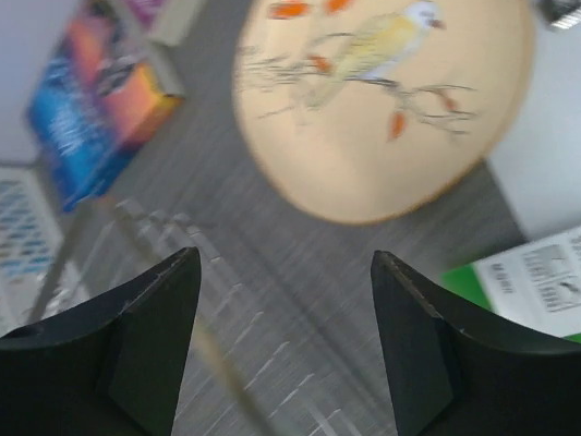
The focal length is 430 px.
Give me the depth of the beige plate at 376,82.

Somewhere near 28.7 cm.

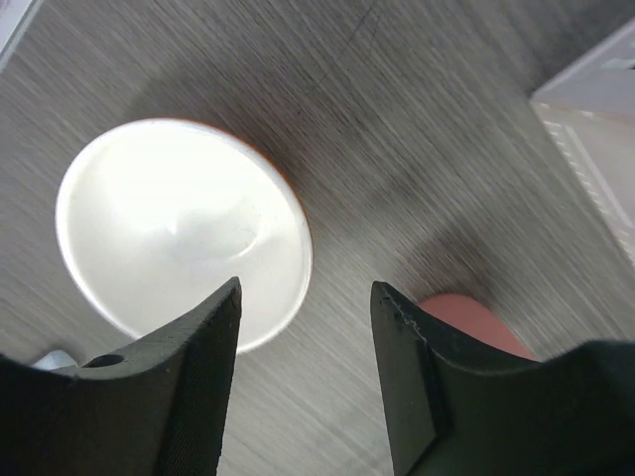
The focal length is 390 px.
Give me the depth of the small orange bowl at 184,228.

Somewhere near 21.2 cm.

